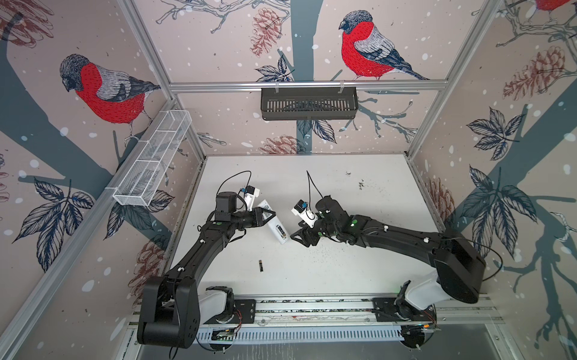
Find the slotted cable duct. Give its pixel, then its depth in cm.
(241, 335), 71.1 cm
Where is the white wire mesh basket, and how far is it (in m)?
(139, 187), 0.720 m
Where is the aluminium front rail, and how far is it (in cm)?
(300, 311), 76.1 cm
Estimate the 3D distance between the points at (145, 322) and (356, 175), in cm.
98.8
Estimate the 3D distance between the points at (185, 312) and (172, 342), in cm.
5.6
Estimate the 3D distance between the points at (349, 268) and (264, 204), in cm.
41.0
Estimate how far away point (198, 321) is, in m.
0.455
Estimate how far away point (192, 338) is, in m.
0.435
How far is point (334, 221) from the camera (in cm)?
63.7
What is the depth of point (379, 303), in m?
0.758
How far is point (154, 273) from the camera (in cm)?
86.7
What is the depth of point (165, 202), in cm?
96.8
